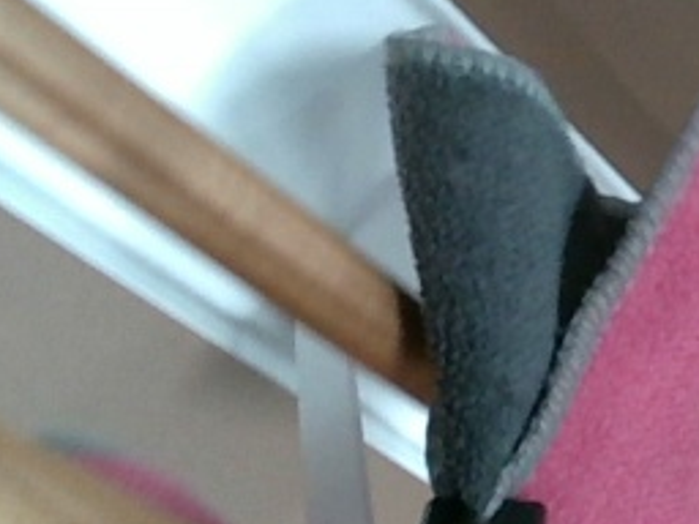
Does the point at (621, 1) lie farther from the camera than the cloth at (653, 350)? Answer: Yes
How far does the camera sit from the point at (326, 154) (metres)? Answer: About 0.262 metres.
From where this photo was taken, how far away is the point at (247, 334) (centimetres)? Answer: 29.1 centimetres.
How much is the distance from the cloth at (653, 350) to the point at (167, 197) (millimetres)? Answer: About 77 millimetres, straight-line.
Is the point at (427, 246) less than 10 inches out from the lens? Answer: Yes
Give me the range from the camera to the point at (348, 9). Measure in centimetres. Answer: The depth is 23.9 centimetres.
